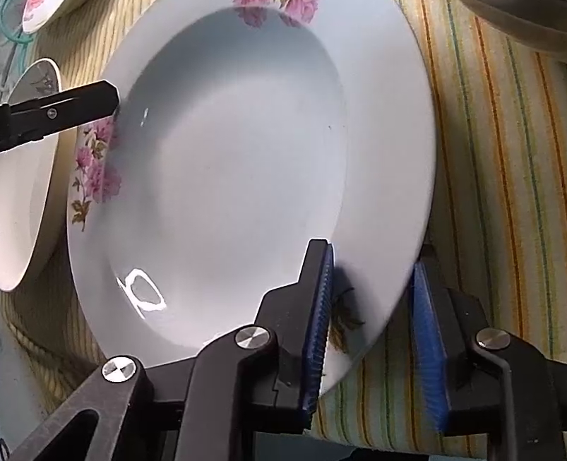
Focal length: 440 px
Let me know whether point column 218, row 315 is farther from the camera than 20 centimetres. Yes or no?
No
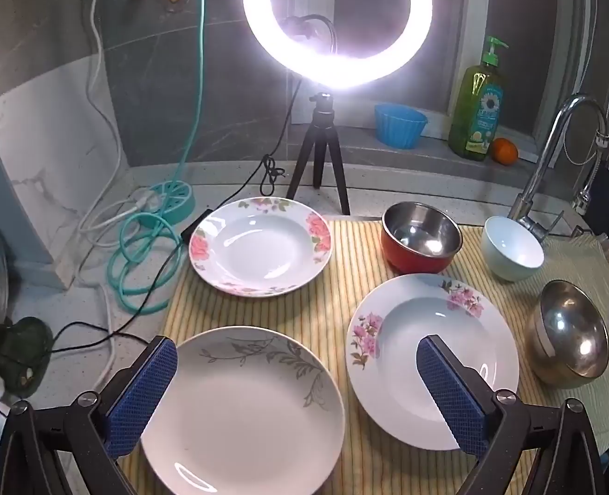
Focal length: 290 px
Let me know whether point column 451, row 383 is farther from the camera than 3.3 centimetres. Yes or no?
Yes
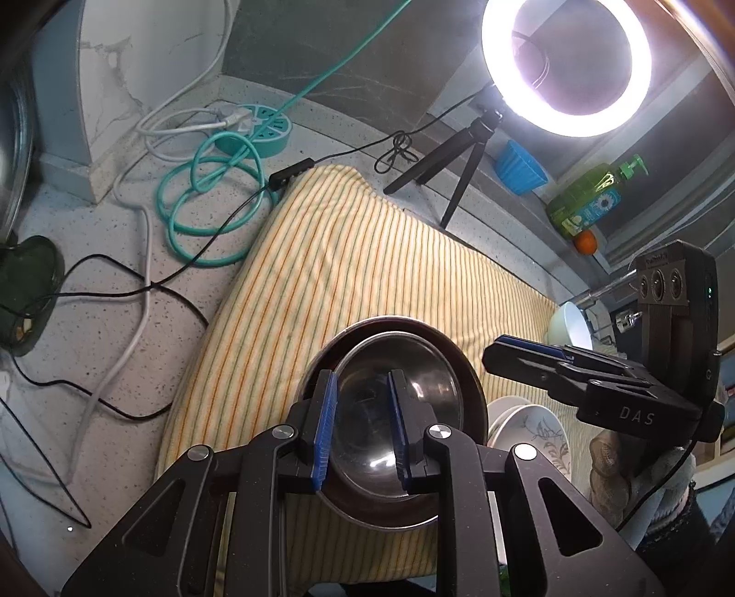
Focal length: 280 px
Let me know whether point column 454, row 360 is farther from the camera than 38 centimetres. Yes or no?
No
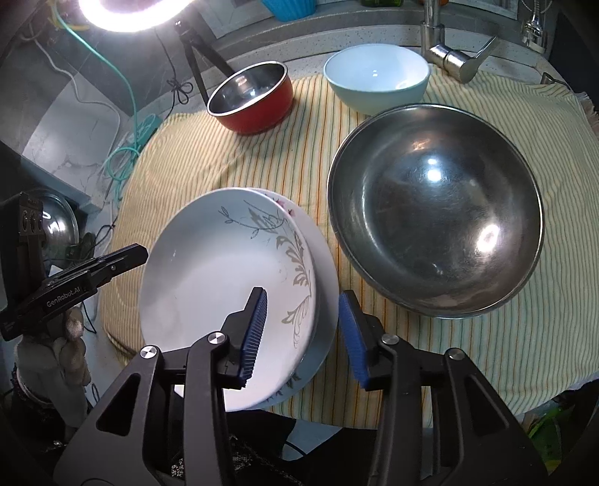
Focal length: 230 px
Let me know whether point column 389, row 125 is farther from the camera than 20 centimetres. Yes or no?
No
